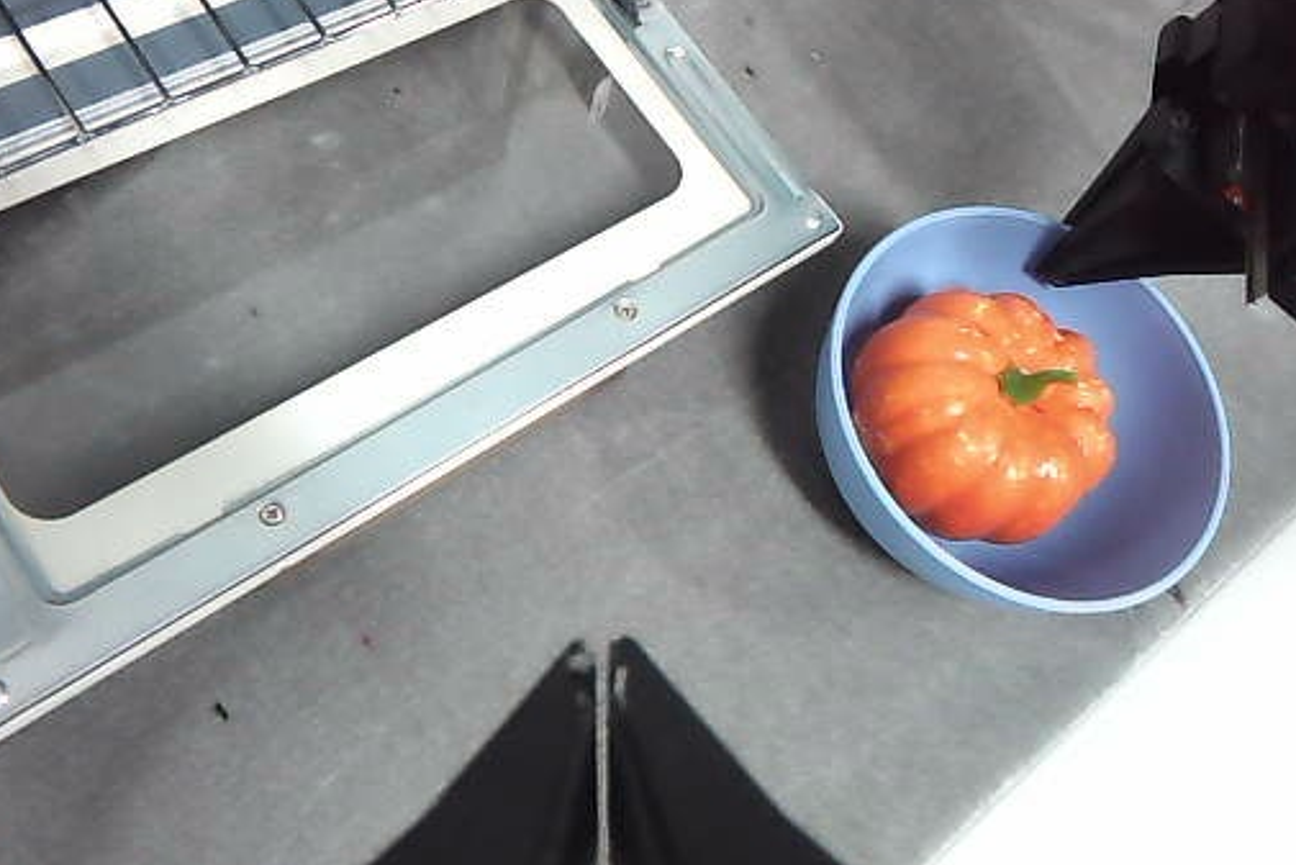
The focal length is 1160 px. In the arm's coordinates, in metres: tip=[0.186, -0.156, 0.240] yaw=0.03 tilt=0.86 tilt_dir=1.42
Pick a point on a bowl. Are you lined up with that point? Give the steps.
Bowl: at (1140, 530)
Going straight down, the gripper lands at: (447, 857)
Error right in the picture ≈ 0.214 m
Error up in the picture ≈ 0.099 m
Picture right, in the arm's axes = (cos(yaw), sin(yaw)) = (cos(0.03), sin(0.03)) = (1.000, 0.030)
Picture up, in the arm's axes = (-sin(yaw), cos(yaw)) = (-0.030, 1.000)
Move = error right × picture right + error up × picture up = 0.214 × (1.000, 0.030) + 0.099 × (-0.030, 1.000) = (0.211, 0.105) m
Goal = tip + move = (0.186, -0.156) + (0.211, 0.105) = (0.397, -0.051) m
Length of the move = √(0.211² + 0.105²) = 0.236 m
Lined up (within 0.02 m)? 0.236 ≥ 0.02, so no
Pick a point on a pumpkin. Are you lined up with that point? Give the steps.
Pumpkin: at (981, 401)
Going straight down, the gripper lands at: (447, 857)
Error right in the picture ≈ 0.151 m
Error up in the picture ≈ 0.127 m
Picture right, in the arm's axes = (cos(yaw), sin(yaw)) = (cos(0.03), sin(0.03)) = (1.000, 0.030)
Picture up, in the arm's axes = (-sin(yaw), cos(yaw)) = (-0.030, 1.000)
Move = error right × picture right + error up × picture up = 0.151 × (1.000, 0.030) + 0.127 × (-0.030, 1.000) = (0.147, 0.132) m
Goal = tip + move = (0.186, -0.156) + (0.147, 0.132) = (0.333, -0.024) m
Length of the move = √(0.147² + 0.132²) = 0.198 m
Lined up (within 0.02 m)? 0.198 ≥ 0.02, so no
